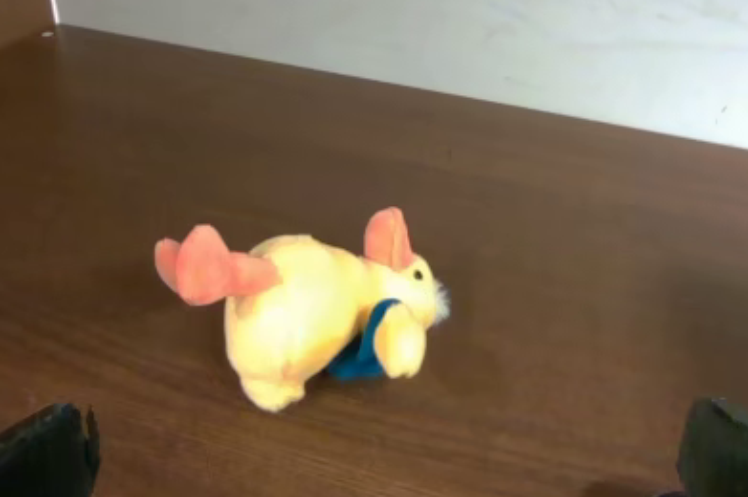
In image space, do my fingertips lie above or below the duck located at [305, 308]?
The fingertips appear below the duck located at [305, 308] in the frame.

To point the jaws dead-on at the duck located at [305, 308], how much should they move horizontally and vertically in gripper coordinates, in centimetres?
It's 3.8 cm left and 8.0 cm down in the gripper's frame.

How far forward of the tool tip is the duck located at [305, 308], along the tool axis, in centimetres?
14.9 cm forward.

